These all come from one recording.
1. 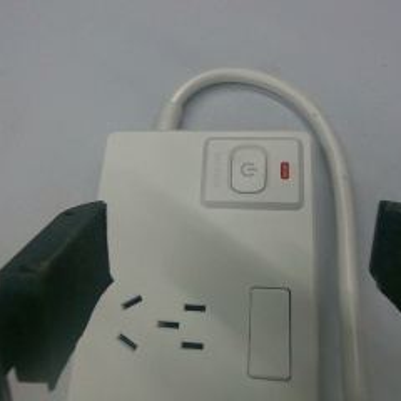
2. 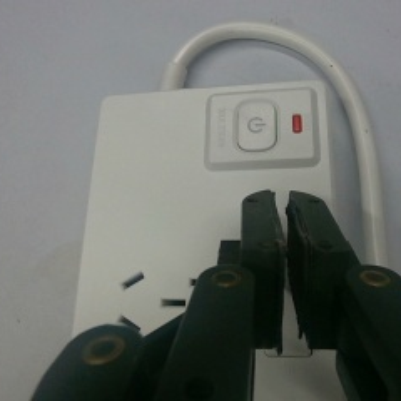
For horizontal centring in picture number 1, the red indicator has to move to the left.
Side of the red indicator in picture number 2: right.
